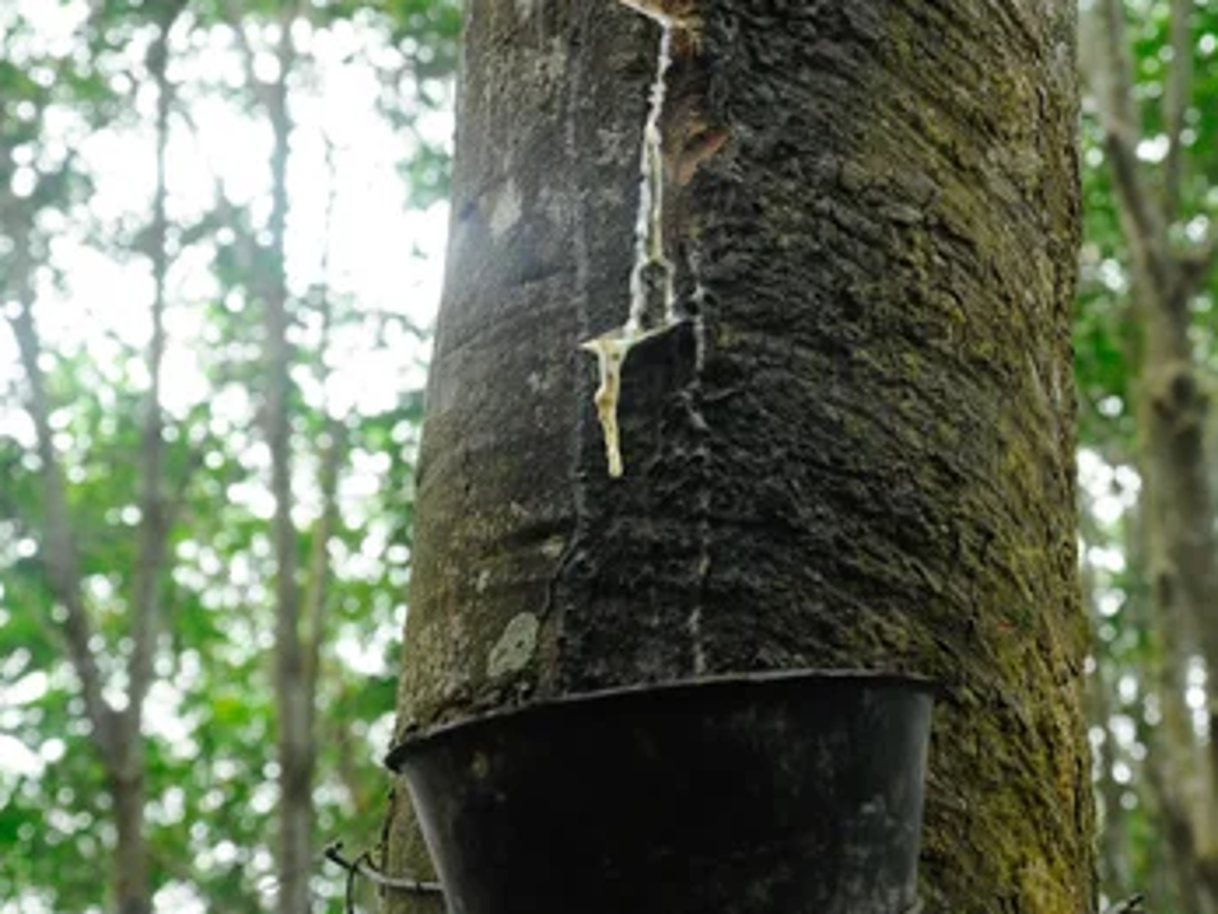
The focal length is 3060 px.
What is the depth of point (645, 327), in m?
0.862
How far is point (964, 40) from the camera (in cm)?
94.1
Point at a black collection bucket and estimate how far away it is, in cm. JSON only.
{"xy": [677, 891], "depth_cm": 72.3}
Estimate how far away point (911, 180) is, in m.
0.900
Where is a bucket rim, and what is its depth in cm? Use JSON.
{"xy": [670, 688], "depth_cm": 70.9}
